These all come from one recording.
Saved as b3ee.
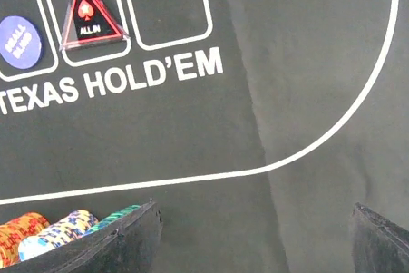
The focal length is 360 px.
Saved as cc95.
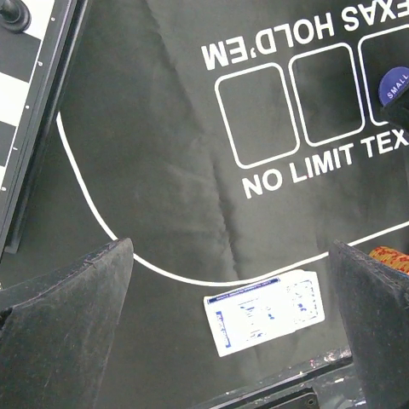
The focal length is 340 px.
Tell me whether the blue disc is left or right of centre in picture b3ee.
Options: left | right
left
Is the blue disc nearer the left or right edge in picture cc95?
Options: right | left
right
